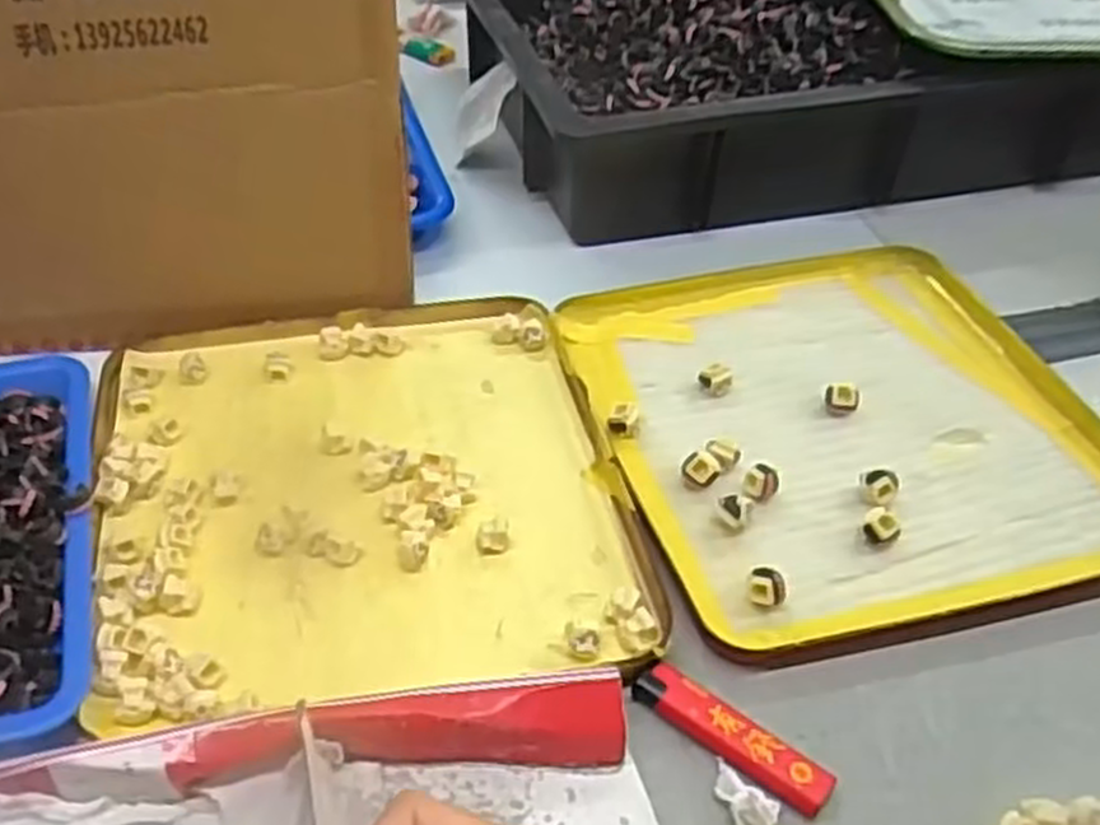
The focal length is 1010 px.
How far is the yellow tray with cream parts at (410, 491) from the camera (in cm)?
48.4
